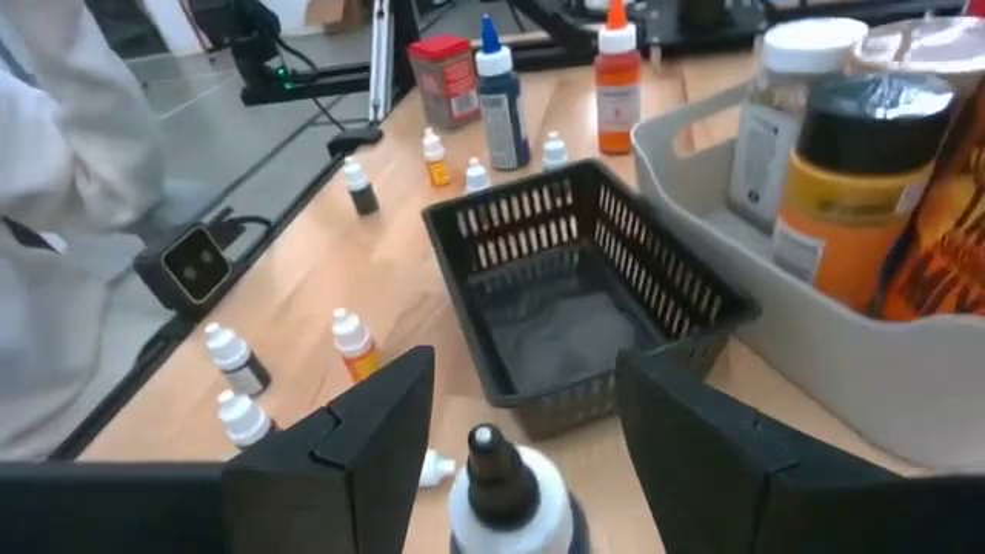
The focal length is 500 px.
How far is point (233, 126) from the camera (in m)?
3.196
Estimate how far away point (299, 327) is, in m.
0.319
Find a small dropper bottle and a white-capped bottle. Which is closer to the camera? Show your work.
Small dropper bottle: at (436, 156), depth ≈ 41.3 cm
White-capped bottle: at (234, 359), depth ≈ 26.2 cm
Depths: 26.2 < 41.3
Closer to the camera: white-capped bottle
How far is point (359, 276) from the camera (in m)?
0.349
